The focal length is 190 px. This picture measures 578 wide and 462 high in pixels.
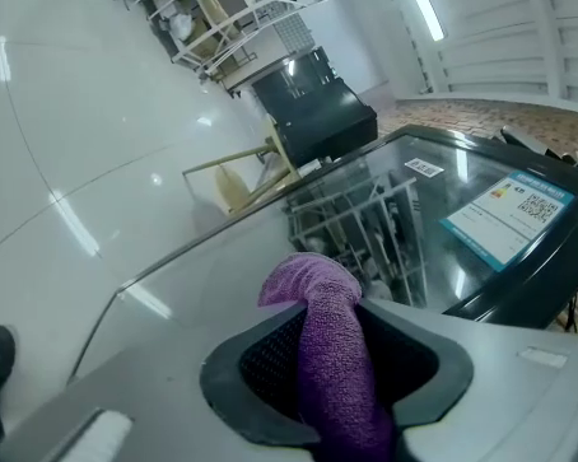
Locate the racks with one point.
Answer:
(231, 23)

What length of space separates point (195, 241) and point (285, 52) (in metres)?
3.721

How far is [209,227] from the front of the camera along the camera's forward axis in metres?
1.305

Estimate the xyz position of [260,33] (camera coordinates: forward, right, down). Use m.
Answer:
(2.271, -0.674, -3.249)

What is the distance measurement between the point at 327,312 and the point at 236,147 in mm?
2577

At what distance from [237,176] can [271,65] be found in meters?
2.865

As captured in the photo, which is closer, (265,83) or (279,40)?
(279,40)

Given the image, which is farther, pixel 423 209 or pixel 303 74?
pixel 303 74

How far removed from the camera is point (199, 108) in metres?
1.807

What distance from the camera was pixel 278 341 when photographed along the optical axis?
3.13 inches

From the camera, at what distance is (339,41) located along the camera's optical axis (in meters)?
2.506

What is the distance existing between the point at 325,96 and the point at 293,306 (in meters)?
1.132

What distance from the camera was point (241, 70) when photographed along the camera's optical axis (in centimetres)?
266.5

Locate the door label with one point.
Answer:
[508, 215]

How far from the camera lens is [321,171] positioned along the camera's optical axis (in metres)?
0.355

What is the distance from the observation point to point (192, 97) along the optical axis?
175.0cm

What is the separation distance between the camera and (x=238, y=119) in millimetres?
2920

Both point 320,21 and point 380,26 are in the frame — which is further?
point 320,21

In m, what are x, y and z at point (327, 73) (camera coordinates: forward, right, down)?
(3.035, 0.662, -3.188)
